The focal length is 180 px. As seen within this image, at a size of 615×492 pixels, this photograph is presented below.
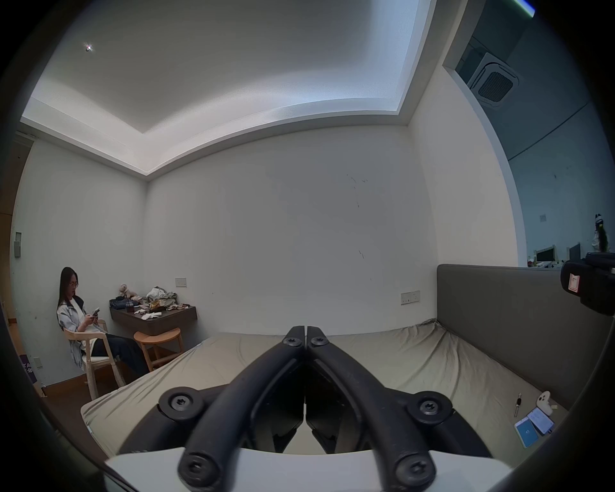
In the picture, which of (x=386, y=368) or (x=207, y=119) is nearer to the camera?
(x=386, y=368)

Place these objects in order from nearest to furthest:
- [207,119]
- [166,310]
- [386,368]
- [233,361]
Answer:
[386,368], [233,361], [166,310], [207,119]

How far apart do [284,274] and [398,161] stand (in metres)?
1.400

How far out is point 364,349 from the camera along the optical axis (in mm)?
1072

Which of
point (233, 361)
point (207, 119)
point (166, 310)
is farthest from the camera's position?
point (207, 119)

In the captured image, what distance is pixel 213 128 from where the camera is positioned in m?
1.573

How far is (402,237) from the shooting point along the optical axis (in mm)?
1346

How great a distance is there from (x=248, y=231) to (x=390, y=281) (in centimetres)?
124.8

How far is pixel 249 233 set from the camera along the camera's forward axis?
4.973 feet

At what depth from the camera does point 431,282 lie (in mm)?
1284

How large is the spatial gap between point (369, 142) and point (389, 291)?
4.324 ft

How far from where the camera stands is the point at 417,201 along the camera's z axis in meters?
1.344

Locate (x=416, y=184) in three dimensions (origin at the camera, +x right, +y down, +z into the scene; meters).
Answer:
(0.948, -0.540, 1.352)

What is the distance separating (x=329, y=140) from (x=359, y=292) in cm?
135.6

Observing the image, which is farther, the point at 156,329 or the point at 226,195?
the point at 226,195

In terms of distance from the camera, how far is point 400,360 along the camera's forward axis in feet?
2.751

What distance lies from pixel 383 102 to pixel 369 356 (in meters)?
2.199

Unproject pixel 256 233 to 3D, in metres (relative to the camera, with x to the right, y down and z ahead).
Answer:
(-0.437, -0.115, 1.508)

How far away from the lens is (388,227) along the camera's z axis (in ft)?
4.485

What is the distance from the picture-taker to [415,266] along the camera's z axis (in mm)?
1315

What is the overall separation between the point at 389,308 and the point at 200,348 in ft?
5.062

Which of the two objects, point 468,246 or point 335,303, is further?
point 335,303

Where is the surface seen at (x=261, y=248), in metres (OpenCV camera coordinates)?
(-0.390, 0.013, 1.493)
